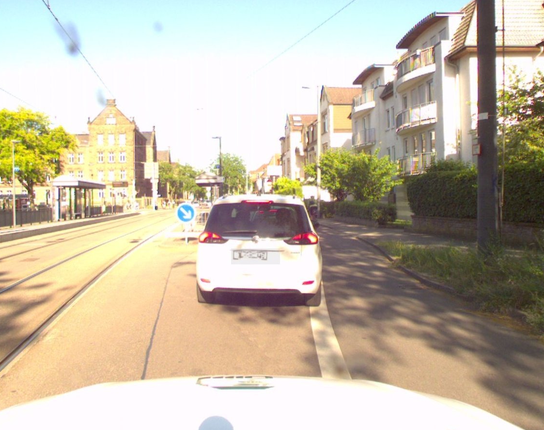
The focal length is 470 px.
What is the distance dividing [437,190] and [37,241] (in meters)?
15.3

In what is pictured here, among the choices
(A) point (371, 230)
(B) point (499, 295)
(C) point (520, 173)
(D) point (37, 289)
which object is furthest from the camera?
(A) point (371, 230)

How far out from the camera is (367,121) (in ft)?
123

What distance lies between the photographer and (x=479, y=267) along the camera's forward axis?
806cm

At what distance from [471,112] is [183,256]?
18.0m

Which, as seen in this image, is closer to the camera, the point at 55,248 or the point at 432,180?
the point at 55,248

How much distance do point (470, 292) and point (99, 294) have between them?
5.75 meters

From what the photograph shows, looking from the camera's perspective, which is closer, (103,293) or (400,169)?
(103,293)

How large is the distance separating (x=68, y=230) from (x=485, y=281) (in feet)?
75.0

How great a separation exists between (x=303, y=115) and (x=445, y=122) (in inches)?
1781

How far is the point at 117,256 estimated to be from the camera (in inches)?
506

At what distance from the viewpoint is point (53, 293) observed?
25.4ft

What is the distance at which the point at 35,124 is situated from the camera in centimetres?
5452

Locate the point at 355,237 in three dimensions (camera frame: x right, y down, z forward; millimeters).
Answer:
(3318, 857, 19801)

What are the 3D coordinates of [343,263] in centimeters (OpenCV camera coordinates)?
(167, 115, 1166)

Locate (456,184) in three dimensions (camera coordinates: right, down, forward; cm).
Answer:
(596, -103, 1607)

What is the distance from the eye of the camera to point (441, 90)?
2573cm

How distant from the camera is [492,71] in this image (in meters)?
8.91

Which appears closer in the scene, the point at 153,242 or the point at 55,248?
the point at 55,248

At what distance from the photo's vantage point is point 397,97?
31.5 metres

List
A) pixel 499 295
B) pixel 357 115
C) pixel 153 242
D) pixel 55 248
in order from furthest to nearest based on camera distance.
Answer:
pixel 357 115 > pixel 153 242 > pixel 55 248 > pixel 499 295

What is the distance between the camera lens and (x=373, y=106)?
35831 millimetres

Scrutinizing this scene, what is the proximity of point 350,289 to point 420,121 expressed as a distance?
69.1 feet
